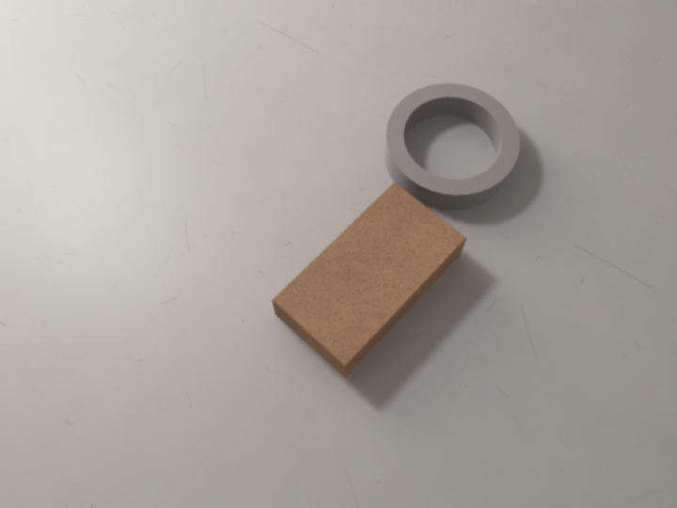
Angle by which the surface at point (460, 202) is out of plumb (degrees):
0
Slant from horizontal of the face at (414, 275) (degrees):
0
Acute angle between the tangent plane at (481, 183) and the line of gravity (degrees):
90
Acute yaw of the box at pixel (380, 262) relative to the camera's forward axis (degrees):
42
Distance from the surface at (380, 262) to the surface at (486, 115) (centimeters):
16
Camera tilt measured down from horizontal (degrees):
65
